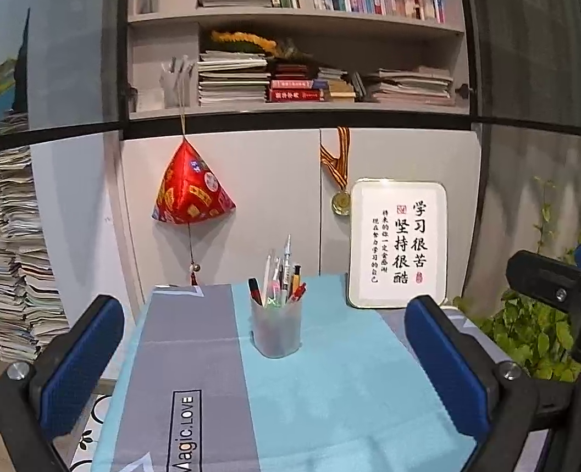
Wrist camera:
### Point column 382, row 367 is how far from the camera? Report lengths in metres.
Approximately 0.458 metres.

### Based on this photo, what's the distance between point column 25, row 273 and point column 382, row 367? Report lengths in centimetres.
Roughly 108.4 centimetres in a straight line.

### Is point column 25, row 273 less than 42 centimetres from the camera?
no

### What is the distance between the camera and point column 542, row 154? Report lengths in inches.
It's about 28.5 inches away.

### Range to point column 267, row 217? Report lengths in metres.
0.885 metres.

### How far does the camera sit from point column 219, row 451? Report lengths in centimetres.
Depth: 32.0 centimetres.

